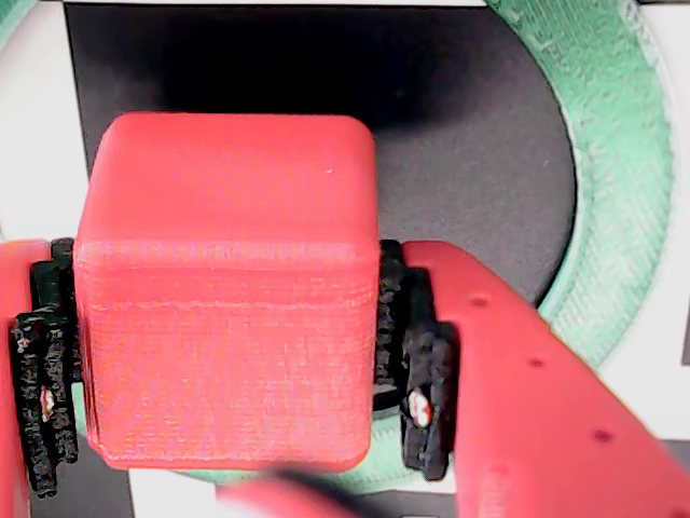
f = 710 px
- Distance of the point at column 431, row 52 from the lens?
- 6.3 cm
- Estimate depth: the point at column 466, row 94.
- 6.4 cm
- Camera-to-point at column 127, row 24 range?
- 6.2 cm
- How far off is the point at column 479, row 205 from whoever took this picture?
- 6.9 cm
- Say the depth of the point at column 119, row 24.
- 6.2 cm
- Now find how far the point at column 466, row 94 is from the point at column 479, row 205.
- 1.1 cm
